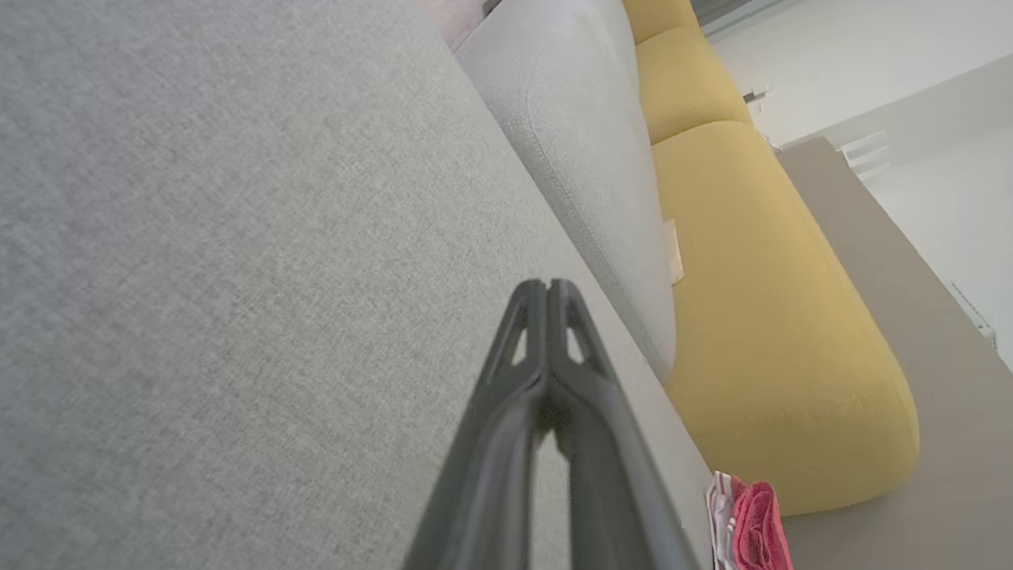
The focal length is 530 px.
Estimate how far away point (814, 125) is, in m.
1.943
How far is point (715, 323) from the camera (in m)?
1.007
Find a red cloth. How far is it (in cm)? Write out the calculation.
Location: (756, 542)
Endpoints: (736, 560), (787, 546)
Size in pixels = √((787 − 736)² + (560 − 546)²) = 53 px
Actual size ≈ 5.0 cm
Depth = focal length × actual size / size in pixels = 530 × 5.0 / 53 = 50.0 cm
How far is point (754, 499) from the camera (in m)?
0.545
